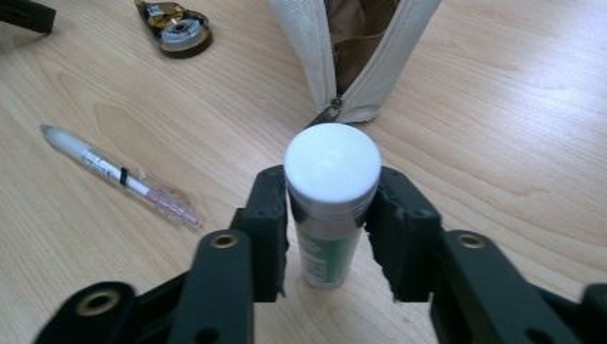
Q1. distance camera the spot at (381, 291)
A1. Depth: 15.3 cm.

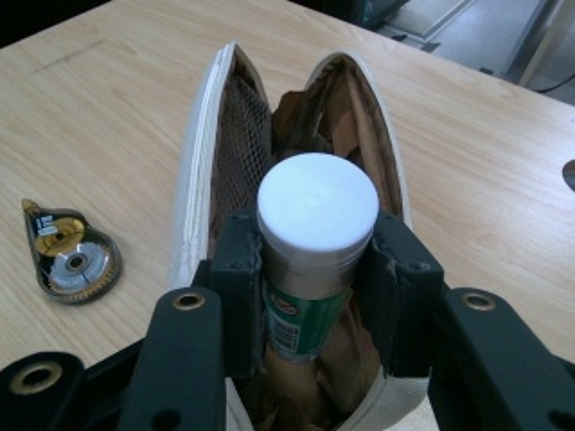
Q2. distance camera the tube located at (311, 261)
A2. Depth: 8.2 cm.

